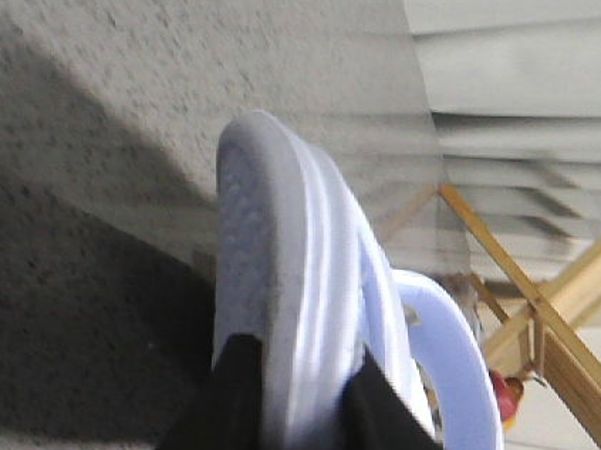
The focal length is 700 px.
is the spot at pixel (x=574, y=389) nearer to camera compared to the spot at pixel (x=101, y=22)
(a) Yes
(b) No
b
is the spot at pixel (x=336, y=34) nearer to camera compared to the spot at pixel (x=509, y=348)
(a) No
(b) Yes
b
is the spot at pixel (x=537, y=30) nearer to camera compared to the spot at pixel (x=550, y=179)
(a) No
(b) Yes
b
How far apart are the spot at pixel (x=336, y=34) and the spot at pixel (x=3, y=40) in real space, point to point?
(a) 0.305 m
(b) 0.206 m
a
